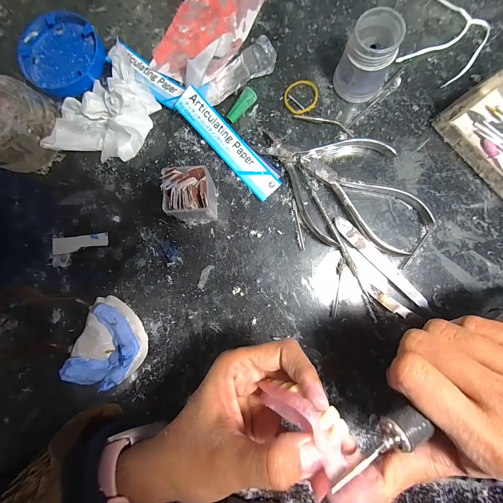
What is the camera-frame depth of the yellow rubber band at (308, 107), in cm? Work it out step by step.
Opposite edges: (301, 80), (301, 115)
Physical size across the view: about 3.3 cm
Size in the image = 115 - 80 = 35 px
Focal length: about 260 px
Depth = focal length * physical size / size in the image = 260 * 3.3 / 35 = 24.5 cm
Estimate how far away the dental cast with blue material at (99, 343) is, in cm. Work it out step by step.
Opposite edges: (116, 297), (73, 383)
Physical size across the view: about 8.3 cm
Size in the image = sqrt((116 - 73)^2 + (383 - 297)^2) = 96 px
Depth = focal length * physical size / size in the image = 260 * 8.3 / 96 = 22.5 cm
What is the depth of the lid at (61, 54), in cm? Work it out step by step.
Opposite edges: (16, 54), (105, 54)
Physical size across the view: about 8.9 cm
Size in the image = 105 - 16 = 89 px
Depth = focal length * physical size / size in the image = 260 * 8.9 / 89 = 26.0 cm
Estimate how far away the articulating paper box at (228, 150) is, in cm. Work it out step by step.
Opposite edges: (180, 96), (273, 191)
Physical size across the view: about 12.1 cm
Size in the image = sqrt((273 - 180)^2 + (191 - 96)^2) = 133 px
Depth = focal length * physical size / size in the image = 260 * 12.1 / 133 = 23.7 cm
